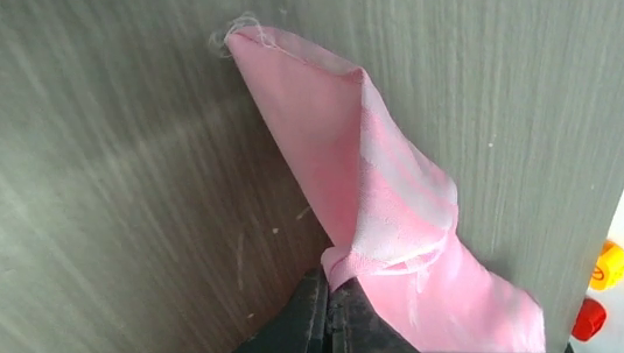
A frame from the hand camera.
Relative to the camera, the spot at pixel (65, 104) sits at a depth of 0.17 meters.
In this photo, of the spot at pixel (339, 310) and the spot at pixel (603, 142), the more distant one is the spot at pixel (603, 142).
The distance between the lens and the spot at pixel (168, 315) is 0.24 meters.
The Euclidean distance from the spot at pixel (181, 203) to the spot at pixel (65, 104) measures 0.06 meters.
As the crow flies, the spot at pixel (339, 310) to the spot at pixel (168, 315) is 0.16 meters.
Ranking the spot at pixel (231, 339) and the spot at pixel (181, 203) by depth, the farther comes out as the spot at pixel (231, 339).
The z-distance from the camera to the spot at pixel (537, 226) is 0.44 meters.
